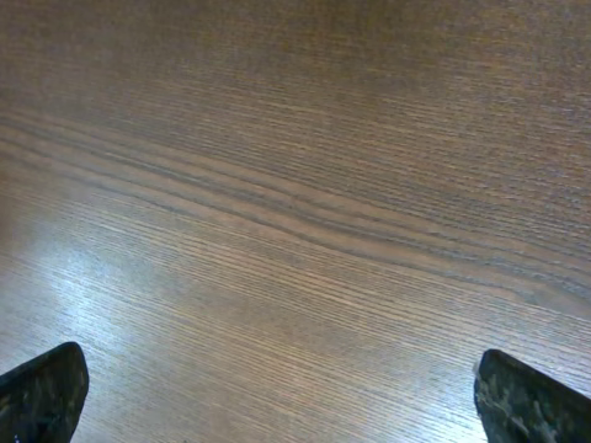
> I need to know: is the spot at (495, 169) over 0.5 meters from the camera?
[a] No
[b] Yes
[a] No
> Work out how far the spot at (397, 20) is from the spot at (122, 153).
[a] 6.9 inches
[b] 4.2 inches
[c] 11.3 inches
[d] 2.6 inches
[a] 6.9 inches
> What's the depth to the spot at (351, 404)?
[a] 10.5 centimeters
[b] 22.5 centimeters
[b] 22.5 centimeters
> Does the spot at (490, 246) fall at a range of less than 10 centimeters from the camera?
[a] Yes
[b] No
[b] No
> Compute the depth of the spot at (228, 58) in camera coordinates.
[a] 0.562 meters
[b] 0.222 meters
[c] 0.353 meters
[b] 0.222 meters
